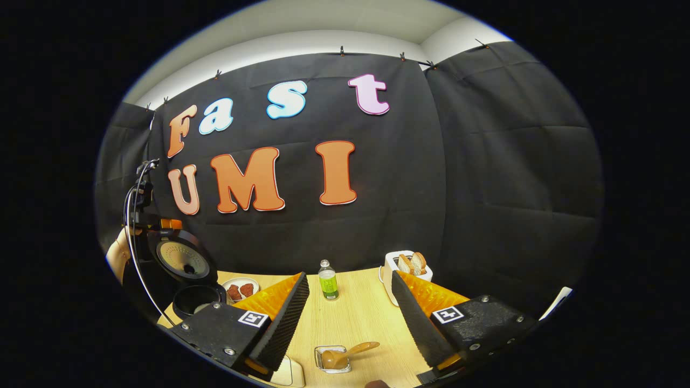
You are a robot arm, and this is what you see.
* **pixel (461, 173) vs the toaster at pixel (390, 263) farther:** pixel (461, 173)
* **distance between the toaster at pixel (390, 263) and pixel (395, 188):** 16.0 inches
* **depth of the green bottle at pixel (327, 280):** 21.6 inches
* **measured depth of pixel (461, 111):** 24.3 inches
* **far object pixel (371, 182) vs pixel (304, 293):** pixel (371, 182)
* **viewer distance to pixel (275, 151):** 27.5 inches
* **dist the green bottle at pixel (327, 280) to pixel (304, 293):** 19.2 inches
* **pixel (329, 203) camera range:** 30.7 inches
